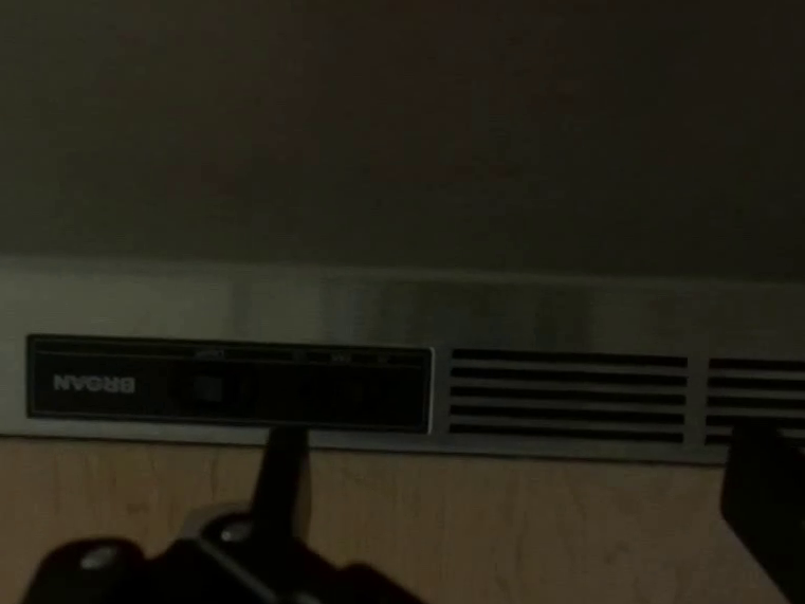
Looking at the picture, what's the actual width of the black control panel marked BROAN at pixel column 138, row 381? Tell me briefly.
Answer: 29 millimeters wide.
What's the overall length of the black control panel marked BROAN at pixel column 138, row 381? Answer in a sentence.
Answer: It measures roughly 144 millimeters.
